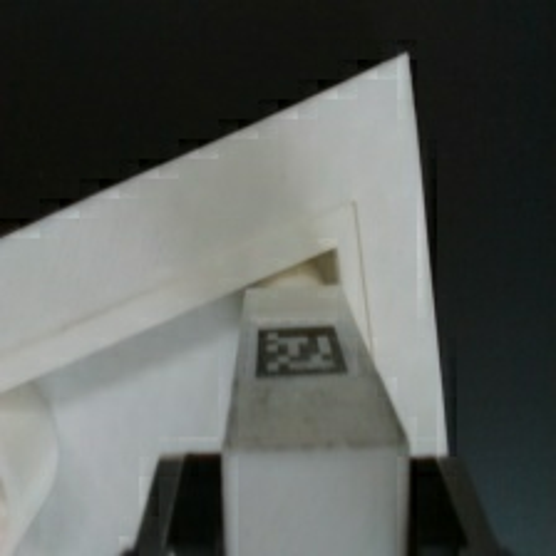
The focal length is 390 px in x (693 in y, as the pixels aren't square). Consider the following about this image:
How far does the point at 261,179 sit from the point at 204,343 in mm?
53

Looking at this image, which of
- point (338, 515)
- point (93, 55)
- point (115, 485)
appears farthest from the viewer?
point (115, 485)

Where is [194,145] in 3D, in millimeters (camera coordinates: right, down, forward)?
(-33, -27, 147)

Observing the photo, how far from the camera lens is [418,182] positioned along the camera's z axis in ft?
0.400

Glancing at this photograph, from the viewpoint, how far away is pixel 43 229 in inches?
4.81

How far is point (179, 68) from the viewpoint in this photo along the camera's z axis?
0.143 m

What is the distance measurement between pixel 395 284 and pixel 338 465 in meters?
0.071

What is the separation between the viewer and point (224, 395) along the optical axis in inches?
6.27

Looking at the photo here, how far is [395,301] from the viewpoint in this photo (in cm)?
12.6

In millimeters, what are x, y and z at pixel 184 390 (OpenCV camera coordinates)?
(-39, 27, 159)

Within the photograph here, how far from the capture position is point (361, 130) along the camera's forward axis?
12.0 cm

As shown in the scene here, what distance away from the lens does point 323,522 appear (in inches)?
2.47

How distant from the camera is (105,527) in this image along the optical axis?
6.55 inches

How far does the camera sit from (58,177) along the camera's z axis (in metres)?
0.147

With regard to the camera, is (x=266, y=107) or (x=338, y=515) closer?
(x=338, y=515)

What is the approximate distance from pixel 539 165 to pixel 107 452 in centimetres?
18.1

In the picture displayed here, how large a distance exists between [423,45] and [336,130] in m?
0.047

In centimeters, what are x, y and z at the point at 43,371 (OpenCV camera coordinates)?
(-7.8, 1.8, 12.9)

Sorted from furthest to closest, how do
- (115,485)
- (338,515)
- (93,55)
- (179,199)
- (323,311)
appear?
(115,485) > (93,55) > (179,199) > (323,311) > (338,515)

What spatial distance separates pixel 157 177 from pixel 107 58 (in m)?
0.043

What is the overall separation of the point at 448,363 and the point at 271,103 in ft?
0.299

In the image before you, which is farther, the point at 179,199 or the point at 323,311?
the point at 179,199

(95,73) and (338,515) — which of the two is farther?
(95,73)
